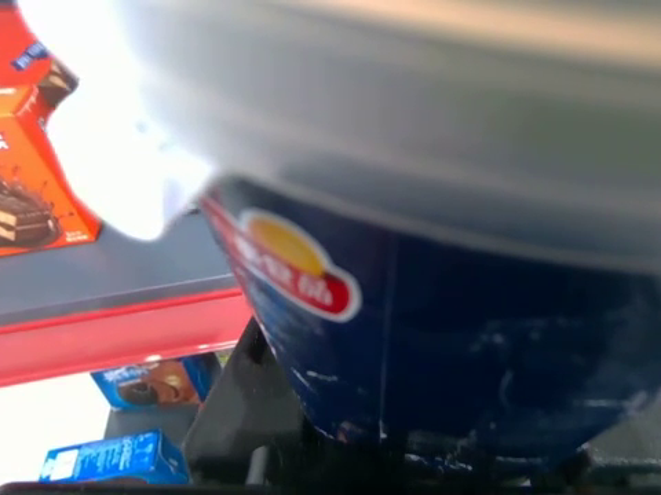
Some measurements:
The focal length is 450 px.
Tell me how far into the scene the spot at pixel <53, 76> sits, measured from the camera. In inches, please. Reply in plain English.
The z-distance from the camera to the spot at pixel <53, 76> is 16.0 inches.
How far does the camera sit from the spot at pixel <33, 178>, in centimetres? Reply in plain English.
Measured from the camera, the spot at pixel <33, 178> is 27.9 centimetres away.
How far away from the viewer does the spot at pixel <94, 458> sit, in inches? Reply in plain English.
Measured from the camera, the spot at pixel <94, 458> is 20.3 inches away.
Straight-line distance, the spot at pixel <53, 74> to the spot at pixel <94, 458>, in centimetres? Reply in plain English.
The straight-line distance between the spot at pixel <53, 74> and the spot at pixel <94, 458> is 39.4 centimetres.
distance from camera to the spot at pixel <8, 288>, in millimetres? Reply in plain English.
In camera coordinates, the spot at pixel <8, 288> has a depth of 293 millimetres.
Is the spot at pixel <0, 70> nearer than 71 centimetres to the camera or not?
Yes.
